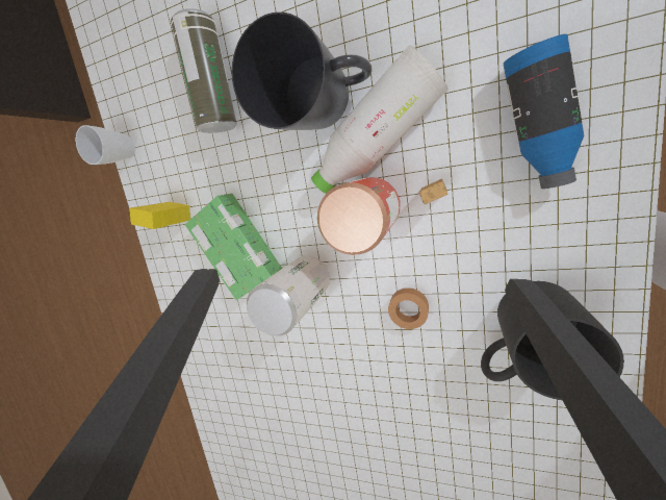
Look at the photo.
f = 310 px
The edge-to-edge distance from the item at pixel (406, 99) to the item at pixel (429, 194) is 2.3 in.
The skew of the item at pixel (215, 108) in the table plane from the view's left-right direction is 80°.
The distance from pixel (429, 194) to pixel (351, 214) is 3.5 in.
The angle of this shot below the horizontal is 66°.
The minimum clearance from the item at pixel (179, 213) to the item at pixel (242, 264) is 0.8 in.
